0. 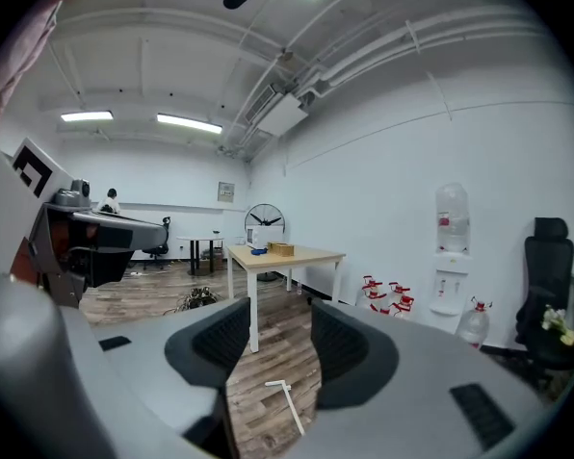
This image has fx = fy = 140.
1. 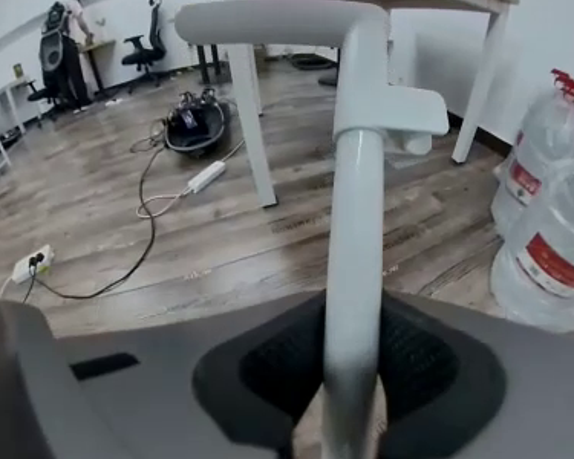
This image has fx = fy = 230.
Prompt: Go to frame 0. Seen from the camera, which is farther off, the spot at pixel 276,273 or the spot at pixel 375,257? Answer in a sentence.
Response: Of the spot at pixel 276,273 and the spot at pixel 375,257, the one farther from the camera is the spot at pixel 276,273.

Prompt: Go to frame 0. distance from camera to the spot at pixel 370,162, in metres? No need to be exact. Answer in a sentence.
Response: The spot at pixel 370,162 is at a depth of 1.4 m.

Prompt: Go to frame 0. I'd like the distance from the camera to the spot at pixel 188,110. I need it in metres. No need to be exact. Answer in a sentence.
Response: The distance between the lens and the spot at pixel 188,110 is 1.9 m.

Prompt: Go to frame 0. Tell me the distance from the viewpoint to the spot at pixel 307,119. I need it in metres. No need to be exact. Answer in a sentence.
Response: The spot at pixel 307,119 is at a depth of 2.2 m.

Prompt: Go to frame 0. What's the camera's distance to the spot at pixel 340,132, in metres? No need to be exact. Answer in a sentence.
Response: The distance between the lens and the spot at pixel 340,132 is 1.7 m.

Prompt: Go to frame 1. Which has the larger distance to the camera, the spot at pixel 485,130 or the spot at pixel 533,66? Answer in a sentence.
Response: Depth comparison of the spot at pixel 485,130 and the spot at pixel 533,66: the farther is the spot at pixel 485,130.

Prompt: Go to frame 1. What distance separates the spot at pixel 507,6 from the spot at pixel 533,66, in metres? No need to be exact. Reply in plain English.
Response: Straight-line distance, the spot at pixel 507,6 to the spot at pixel 533,66: 0.4 m.

